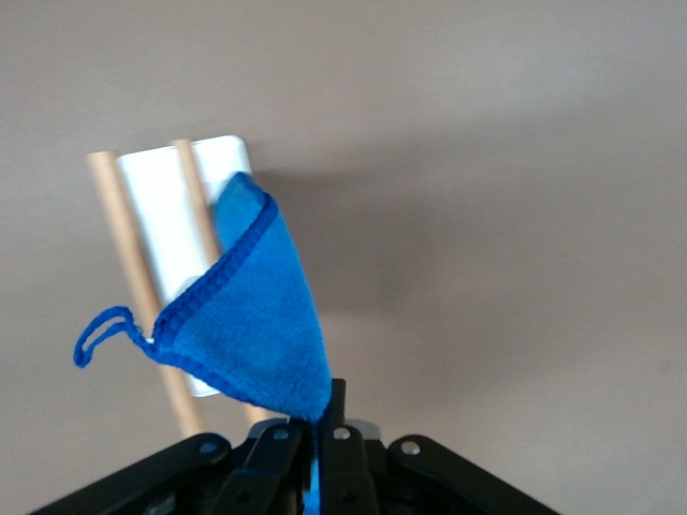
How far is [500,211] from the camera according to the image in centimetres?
42.5

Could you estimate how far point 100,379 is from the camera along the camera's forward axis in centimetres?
39.4

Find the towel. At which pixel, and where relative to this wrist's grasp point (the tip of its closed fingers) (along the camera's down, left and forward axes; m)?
(251, 322), offset (-0.041, 0.023, -0.019)

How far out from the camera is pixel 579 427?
0.509m

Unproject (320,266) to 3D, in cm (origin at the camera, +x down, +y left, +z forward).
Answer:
(0.4, 2.6, 40.5)

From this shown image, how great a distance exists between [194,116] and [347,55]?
0.471ft

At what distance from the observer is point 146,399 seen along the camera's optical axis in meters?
0.406

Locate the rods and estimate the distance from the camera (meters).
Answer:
[117,235], 0.365 meters

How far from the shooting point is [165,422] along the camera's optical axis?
0.415 m

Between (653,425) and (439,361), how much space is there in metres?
0.318

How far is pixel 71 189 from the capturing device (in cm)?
35.3

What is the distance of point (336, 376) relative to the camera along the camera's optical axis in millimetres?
436

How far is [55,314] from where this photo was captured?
373 mm

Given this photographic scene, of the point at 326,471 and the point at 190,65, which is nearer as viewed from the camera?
the point at 326,471

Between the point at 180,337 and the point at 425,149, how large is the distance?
321 millimetres

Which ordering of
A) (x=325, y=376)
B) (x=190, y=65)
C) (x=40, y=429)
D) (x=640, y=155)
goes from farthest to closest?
(x=640, y=155) > (x=40, y=429) > (x=190, y=65) > (x=325, y=376)

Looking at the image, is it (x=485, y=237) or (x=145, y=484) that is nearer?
(x=145, y=484)

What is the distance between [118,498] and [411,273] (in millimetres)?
353

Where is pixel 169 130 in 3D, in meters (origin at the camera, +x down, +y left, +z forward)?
(-0.113, 0.152, 0.355)
